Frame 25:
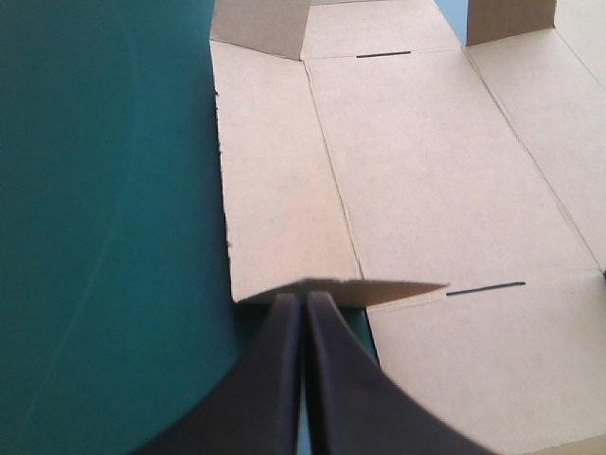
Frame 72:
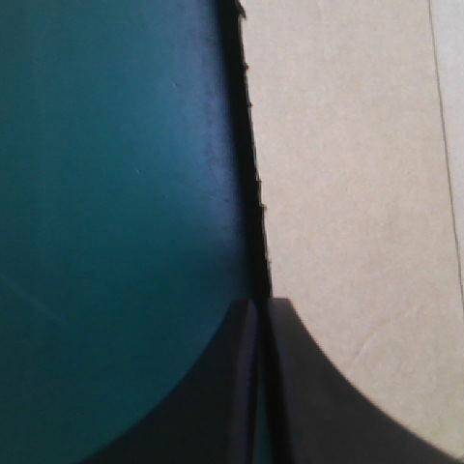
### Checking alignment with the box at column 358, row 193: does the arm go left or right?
In the photo, the box at column 358, row 193 is found to the right of the gripper.

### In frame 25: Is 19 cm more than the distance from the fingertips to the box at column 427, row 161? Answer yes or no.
no

